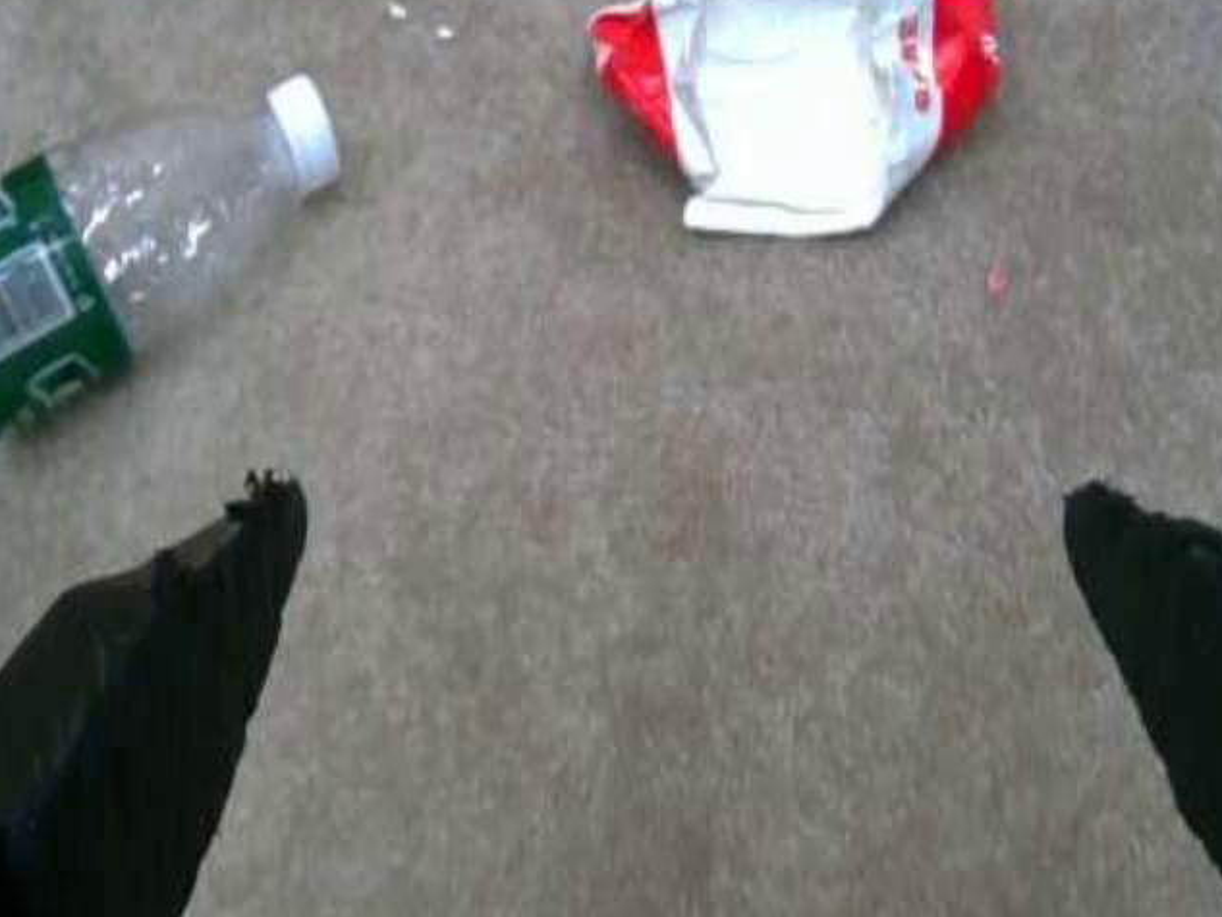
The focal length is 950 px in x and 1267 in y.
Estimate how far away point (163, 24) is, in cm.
46.0
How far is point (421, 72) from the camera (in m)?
0.422
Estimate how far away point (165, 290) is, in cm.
34.9
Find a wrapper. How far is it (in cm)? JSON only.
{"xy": [798, 74], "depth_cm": 34.7}
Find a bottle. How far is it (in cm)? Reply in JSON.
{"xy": [56, 284], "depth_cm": 32.0}
